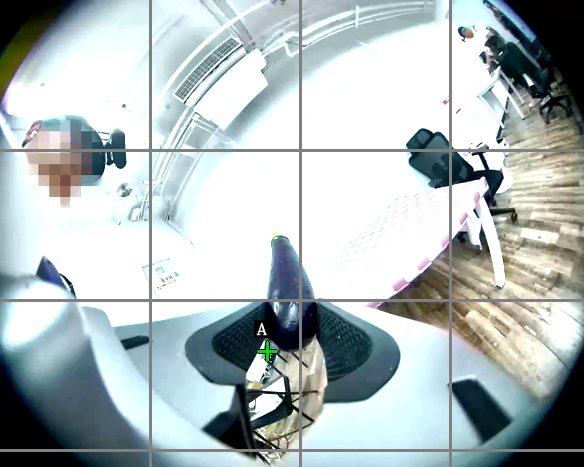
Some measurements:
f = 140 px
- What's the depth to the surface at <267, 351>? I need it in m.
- 1.25 meters.
